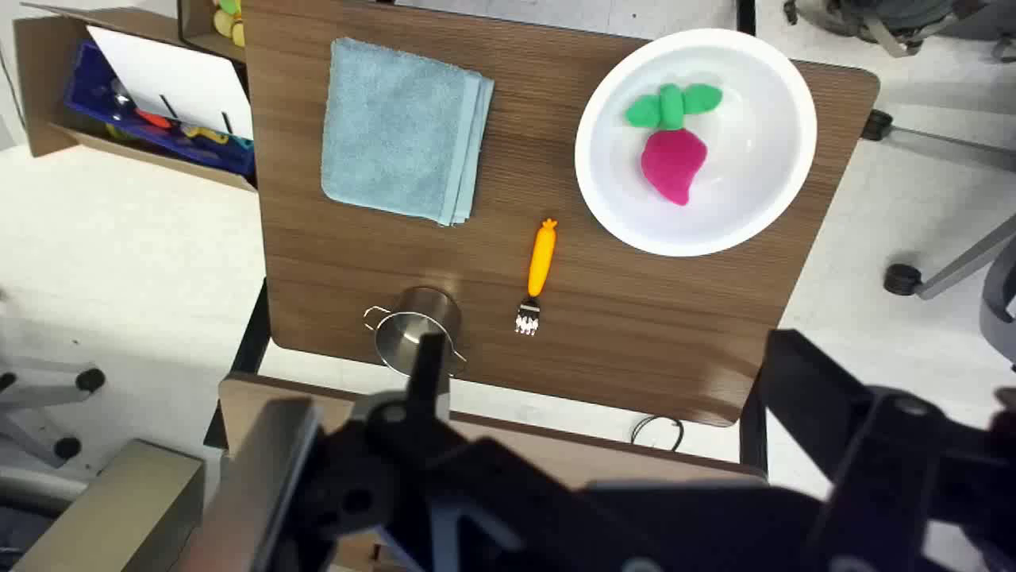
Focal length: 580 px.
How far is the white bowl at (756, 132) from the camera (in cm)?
50.5
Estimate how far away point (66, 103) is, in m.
1.129
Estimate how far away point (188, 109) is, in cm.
116.3
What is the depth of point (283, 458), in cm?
9.9
